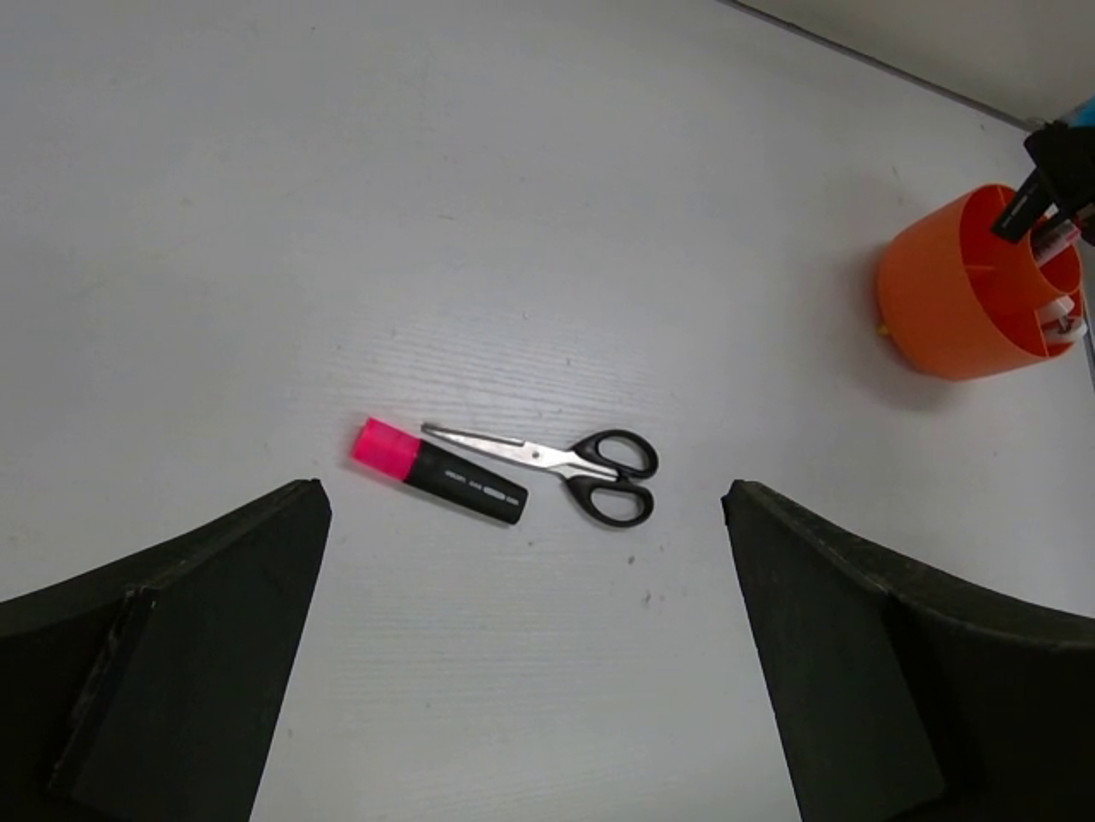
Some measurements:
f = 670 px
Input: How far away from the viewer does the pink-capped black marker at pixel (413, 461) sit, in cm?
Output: 37.5cm
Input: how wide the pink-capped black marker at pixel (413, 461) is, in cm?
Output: 2.5cm
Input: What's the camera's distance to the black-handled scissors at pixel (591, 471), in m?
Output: 0.431m
